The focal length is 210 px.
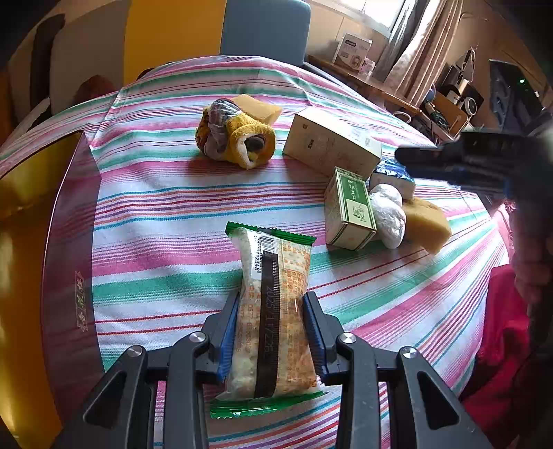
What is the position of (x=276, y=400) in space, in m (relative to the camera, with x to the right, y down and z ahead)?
(0.002, 0.076, 0.081)

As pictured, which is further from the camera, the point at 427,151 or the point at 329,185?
the point at 329,185

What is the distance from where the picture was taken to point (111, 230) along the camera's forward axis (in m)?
0.123

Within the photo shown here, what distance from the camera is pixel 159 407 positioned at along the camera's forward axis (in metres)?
0.076

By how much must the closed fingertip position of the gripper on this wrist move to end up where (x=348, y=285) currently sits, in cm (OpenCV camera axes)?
(5.7, -0.2, 1.8)

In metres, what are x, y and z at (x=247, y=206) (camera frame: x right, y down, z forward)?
(-0.019, -0.028, 0.167)

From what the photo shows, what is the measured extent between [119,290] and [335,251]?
0.515 ft

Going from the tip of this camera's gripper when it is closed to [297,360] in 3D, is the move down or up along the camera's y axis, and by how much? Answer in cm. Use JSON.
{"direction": "down", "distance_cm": 2.2}

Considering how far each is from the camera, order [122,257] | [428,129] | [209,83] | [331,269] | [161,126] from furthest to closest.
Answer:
[428,129], [209,83], [161,126], [331,269], [122,257]

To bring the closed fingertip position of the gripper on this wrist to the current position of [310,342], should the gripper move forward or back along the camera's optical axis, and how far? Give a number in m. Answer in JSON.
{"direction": "back", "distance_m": 0.045}

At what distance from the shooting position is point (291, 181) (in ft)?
0.650

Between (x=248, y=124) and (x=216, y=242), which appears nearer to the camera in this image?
(x=216, y=242)

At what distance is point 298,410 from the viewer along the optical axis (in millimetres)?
92

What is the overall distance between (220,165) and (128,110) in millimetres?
211

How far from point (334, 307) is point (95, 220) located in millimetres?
191

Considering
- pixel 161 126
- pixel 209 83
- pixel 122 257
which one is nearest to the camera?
pixel 122 257

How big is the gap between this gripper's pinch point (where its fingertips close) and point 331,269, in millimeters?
52

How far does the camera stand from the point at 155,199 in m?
0.148

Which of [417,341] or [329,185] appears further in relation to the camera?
[329,185]

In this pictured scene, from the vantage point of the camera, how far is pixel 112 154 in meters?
0.164

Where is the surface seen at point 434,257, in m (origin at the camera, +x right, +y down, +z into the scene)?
(0.187, 0.018, 0.193)

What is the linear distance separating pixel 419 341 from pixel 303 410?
0.112 metres

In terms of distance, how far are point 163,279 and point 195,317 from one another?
0.031m

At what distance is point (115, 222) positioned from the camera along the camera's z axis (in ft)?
0.418

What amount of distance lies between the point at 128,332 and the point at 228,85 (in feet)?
1.220

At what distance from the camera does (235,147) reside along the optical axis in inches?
6.38

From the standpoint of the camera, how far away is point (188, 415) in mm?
39
